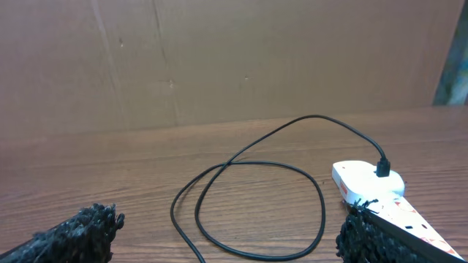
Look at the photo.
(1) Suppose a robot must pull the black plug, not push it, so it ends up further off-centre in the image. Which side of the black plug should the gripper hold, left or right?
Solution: Right
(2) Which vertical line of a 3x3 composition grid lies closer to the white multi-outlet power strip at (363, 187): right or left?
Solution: Right
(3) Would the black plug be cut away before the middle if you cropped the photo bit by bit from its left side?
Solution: No
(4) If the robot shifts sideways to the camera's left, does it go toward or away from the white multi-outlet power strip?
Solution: Away from
